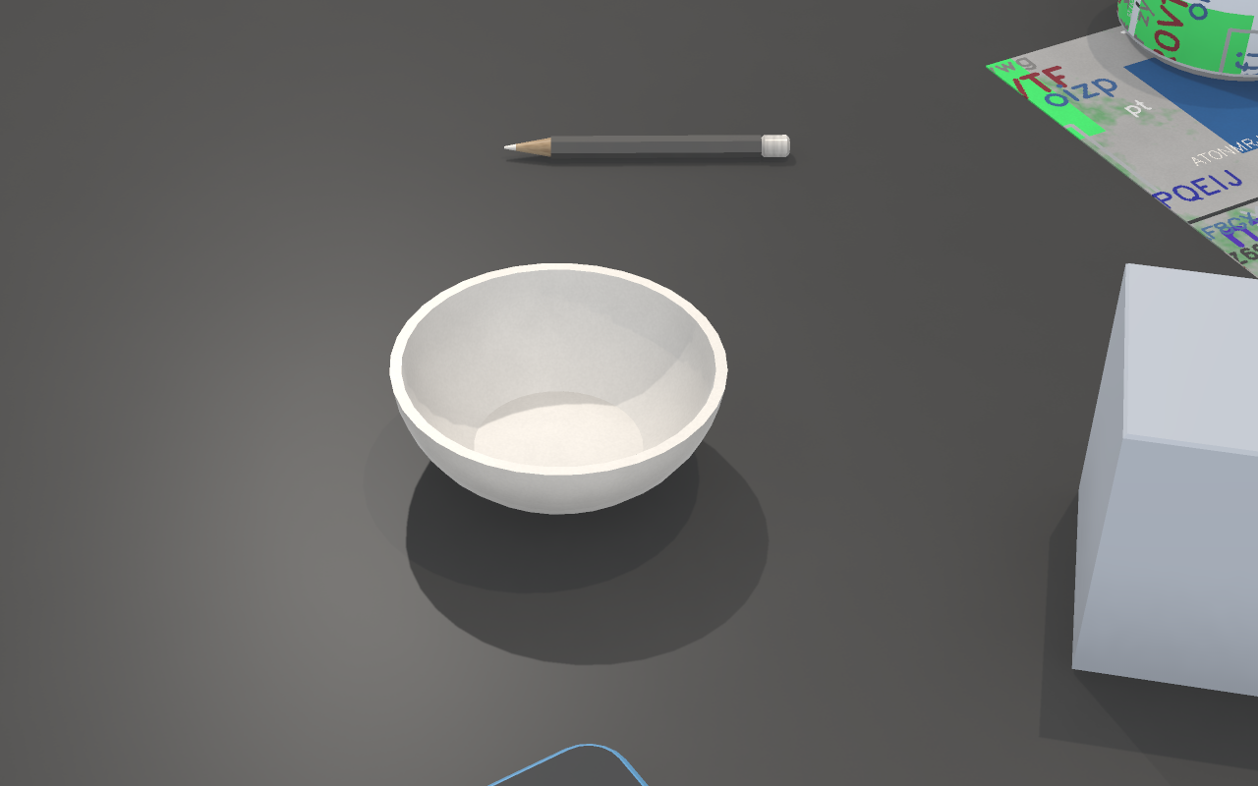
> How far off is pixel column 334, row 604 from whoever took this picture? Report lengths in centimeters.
53.9
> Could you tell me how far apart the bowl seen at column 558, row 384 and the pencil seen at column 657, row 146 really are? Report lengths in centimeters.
12.2
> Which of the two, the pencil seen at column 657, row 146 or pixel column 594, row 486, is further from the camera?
pencil seen at column 657, row 146
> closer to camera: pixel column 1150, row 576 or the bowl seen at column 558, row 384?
pixel column 1150, row 576
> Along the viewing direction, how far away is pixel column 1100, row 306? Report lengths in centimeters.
64.1
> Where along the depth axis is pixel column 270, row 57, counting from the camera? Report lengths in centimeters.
73.7
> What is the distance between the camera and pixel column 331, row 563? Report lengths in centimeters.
55.0
